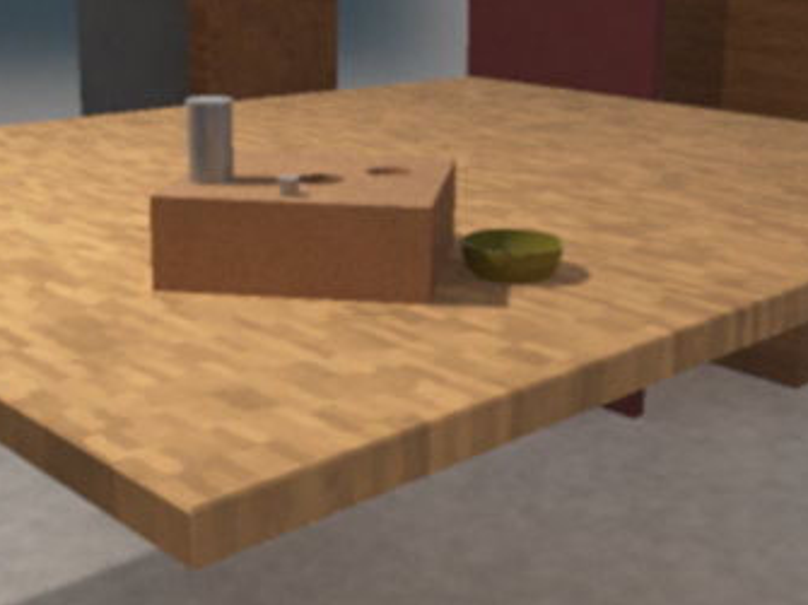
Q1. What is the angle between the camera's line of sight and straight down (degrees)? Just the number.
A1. 73

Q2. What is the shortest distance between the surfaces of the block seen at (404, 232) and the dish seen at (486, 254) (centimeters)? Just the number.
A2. 1.3

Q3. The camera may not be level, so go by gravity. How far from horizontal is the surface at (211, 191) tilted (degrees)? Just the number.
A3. 7

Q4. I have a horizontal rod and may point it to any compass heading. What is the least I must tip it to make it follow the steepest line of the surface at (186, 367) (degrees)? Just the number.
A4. 0

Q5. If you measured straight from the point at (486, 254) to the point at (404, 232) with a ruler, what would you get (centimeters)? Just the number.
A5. 8.0

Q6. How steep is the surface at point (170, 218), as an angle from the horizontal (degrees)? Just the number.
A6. 90

